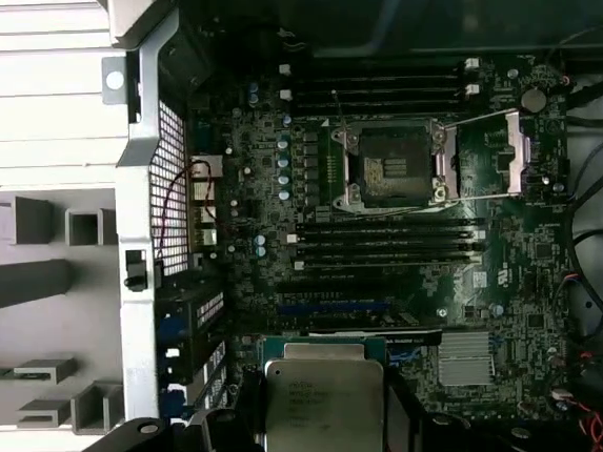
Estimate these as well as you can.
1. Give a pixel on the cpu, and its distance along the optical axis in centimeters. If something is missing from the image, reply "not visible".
(322, 407), 14.9 centimeters
